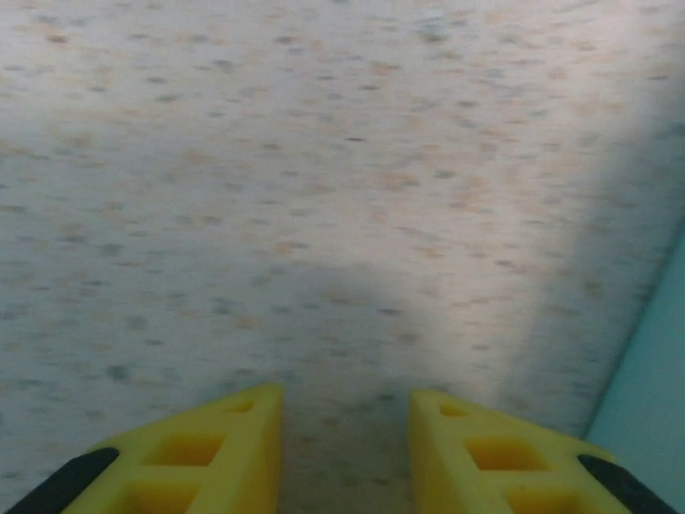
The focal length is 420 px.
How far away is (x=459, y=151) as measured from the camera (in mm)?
107

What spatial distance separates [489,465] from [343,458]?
0.04 meters

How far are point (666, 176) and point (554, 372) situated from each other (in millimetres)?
61

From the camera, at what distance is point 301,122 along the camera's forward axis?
0.11 meters

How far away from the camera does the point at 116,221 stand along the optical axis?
0.325ft

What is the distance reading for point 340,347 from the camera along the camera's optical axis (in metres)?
0.10

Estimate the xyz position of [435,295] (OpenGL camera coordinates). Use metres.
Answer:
(0.022, -0.009, -0.101)

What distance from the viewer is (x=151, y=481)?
0.189 feet

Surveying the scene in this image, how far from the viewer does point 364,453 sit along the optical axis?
9.4cm

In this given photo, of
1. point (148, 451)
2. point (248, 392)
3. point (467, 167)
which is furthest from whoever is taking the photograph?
point (467, 167)

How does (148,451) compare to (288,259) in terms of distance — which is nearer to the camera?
(148,451)

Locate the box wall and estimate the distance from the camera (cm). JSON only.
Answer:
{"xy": [655, 375], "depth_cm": 9.2}

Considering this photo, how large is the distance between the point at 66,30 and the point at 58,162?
3.6cm

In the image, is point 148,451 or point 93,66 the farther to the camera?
point 93,66

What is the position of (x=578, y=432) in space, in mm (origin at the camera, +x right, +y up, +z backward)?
(56, -41, -97)

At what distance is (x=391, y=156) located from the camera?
106mm

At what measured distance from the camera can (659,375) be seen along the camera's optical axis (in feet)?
0.30

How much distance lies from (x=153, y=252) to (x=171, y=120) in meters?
0.03
